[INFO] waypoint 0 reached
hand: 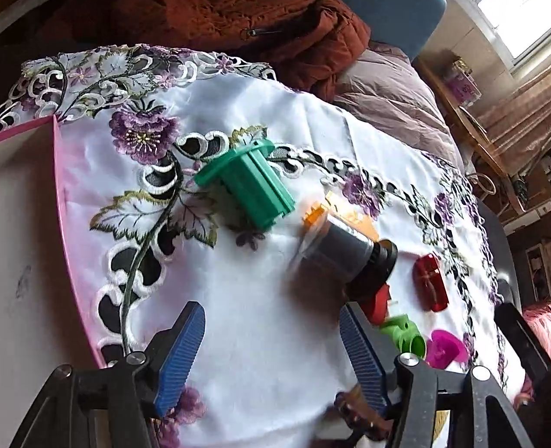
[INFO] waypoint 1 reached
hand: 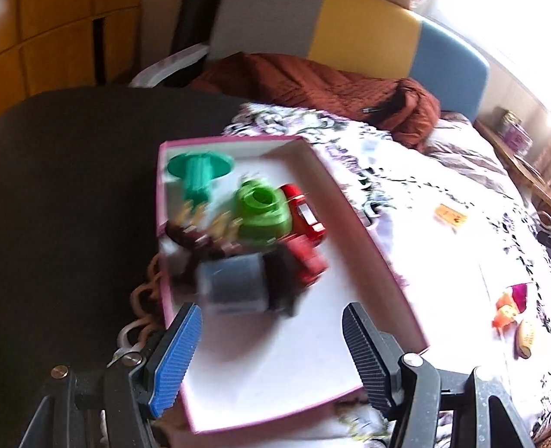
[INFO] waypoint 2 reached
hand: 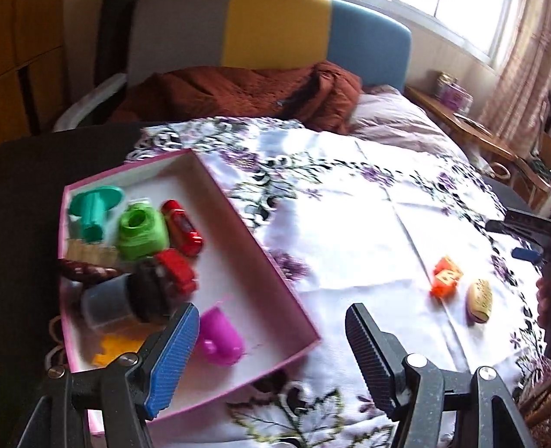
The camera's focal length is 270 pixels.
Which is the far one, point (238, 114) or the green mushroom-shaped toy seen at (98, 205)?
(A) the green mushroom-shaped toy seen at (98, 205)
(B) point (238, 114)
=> B
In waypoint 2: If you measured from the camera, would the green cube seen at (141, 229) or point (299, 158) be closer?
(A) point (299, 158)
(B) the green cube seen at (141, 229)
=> B
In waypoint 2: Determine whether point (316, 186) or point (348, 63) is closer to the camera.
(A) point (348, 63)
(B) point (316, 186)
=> B
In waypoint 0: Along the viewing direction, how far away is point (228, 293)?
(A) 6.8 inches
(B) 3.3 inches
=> A
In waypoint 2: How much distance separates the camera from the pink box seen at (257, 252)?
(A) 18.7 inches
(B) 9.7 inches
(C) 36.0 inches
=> B
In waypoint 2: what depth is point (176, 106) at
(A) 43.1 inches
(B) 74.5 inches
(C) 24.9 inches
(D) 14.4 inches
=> C
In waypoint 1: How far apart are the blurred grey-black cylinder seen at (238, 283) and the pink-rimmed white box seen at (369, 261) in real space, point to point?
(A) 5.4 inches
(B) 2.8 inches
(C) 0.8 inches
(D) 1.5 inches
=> A
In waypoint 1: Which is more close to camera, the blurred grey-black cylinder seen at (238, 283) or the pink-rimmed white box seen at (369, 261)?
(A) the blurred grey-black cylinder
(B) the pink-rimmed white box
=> A
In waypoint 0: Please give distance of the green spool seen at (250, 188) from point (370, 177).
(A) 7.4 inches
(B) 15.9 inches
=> A
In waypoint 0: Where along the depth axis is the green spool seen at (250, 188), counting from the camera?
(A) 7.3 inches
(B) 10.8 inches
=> A
